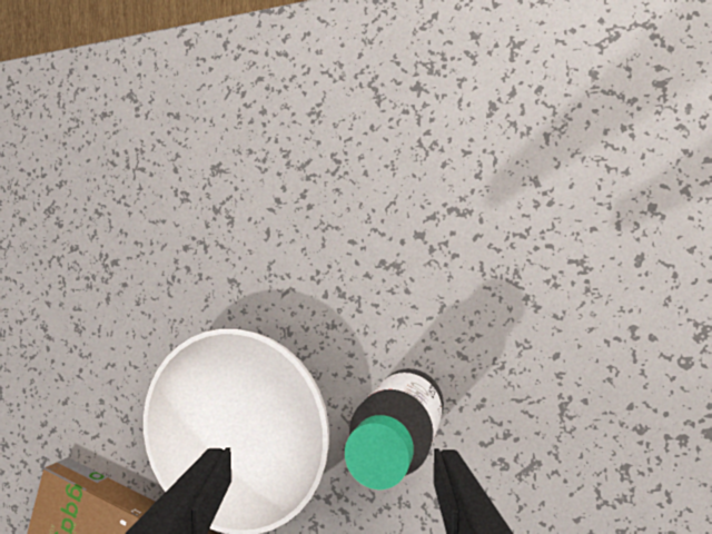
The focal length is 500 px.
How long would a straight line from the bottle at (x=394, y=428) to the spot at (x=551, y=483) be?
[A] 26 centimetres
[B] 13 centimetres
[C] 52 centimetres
[B]
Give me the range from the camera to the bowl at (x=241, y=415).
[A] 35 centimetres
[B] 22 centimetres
[A]
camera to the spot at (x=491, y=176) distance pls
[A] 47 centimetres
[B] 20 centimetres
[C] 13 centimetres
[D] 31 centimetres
[D]
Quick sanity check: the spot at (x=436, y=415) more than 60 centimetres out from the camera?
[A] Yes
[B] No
[B]
